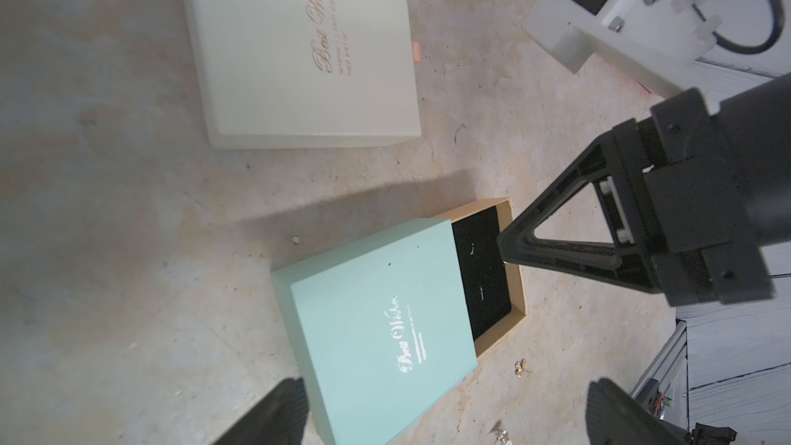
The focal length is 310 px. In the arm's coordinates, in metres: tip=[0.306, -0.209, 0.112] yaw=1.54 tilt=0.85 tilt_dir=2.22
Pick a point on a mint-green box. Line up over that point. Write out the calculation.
Mint-green box: at (372, 300)
Where the gripper would land: (347, 333)
Offset right in the picture ≈ 0.013 m
Offset up in the picture ≈ 0.011 m
Picture right, in the arm's axes = (cos(yaw), sin(yaw)) = (cos(1.54), sin(1.54)) = (0.031, 1.000)
Picture up, in the arm's axes = (-sin(yaw), cos(yaw)) = (-1.000, 0.031)
Move = offset right × picture right + offset up × picture up = 0.013 × (0.031, 1.000) + 0.011 × (-1.000, 0.031) = (-0.011, 0.013) m
Target = tip + move = (0.306, -0.209) + (-0.011, 0.013) = (0.295, -0.196) m
Length of the move = √((-0.011)² + 0.013²) = 0.017 m
Lined up before the move (within 0.02 m)? 0.017 < 0.02, so yes
